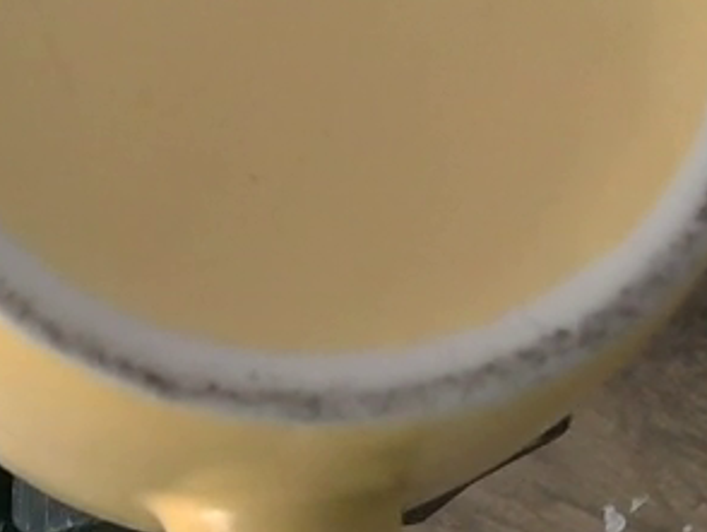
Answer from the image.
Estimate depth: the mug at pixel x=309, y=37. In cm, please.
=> 6.6 centimetres.
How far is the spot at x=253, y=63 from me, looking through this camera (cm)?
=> 6.5 centimetres.
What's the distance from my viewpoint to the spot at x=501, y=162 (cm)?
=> 6.8 centimetres.
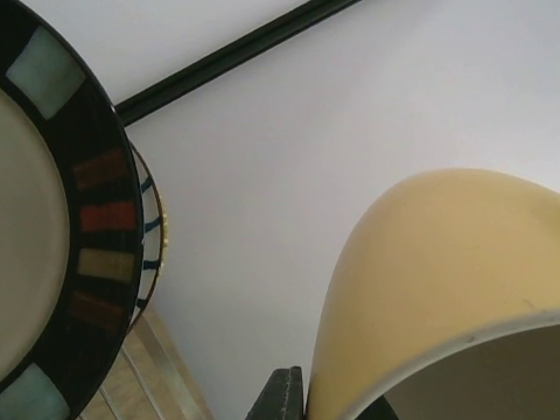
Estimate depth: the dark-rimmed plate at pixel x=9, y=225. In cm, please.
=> 19.8 centimetres.
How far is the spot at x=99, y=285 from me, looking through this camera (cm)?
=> 18.9 centimetres.
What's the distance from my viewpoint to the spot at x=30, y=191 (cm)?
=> 19.8 centimetres.
